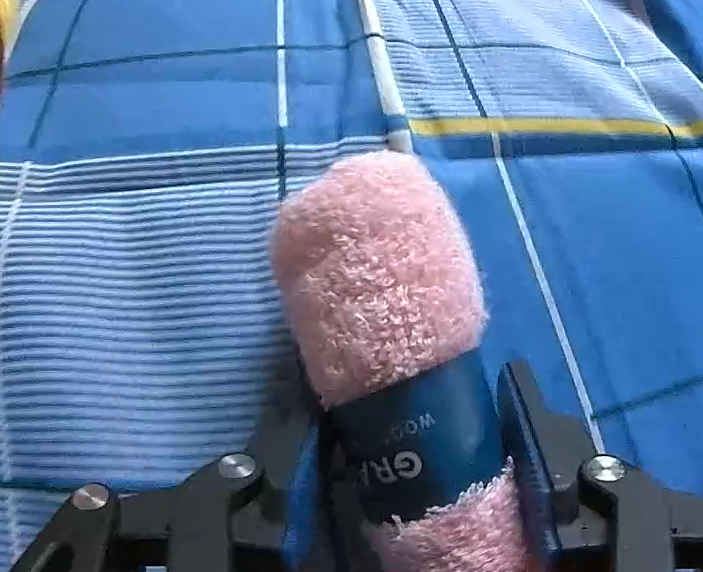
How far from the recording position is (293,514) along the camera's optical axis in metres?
0.075

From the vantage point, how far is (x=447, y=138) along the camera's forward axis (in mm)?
169

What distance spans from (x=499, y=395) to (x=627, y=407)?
0.062 metres

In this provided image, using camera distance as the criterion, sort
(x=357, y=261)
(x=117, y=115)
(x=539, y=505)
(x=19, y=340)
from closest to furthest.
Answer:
(x=539, y=505) < (x=357, y=261) < (x=19, y=340) < (x=117, y=115)

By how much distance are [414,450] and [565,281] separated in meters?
0.092

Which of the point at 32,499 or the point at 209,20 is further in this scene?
the point at 209,20

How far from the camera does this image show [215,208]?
0.492 feet

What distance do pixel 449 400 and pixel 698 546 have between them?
0.053 metres

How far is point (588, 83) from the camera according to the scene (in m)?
0.192

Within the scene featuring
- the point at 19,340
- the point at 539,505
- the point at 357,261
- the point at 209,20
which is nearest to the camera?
the point at 539,505

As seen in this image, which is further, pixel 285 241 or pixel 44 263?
pixel 44 263

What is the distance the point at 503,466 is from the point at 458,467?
0.039 feet

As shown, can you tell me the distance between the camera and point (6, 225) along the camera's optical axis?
135 millimetres

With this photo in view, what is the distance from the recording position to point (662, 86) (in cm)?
19.8

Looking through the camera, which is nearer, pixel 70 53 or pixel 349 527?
pixel 349 527

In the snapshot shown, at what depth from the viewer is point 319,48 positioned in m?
0.183

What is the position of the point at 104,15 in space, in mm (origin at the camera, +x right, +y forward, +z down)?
(-117, 182, -117)

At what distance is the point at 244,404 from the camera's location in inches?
5.01

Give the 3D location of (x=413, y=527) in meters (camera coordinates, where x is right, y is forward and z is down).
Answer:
(0.010, 0.086, 0.046)

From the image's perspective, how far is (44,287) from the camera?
5.14 inches

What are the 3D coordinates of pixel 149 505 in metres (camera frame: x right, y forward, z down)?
(-0.037, 0.078, 0.039)

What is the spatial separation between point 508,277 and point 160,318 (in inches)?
4.13

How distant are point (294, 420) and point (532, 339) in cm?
8.1
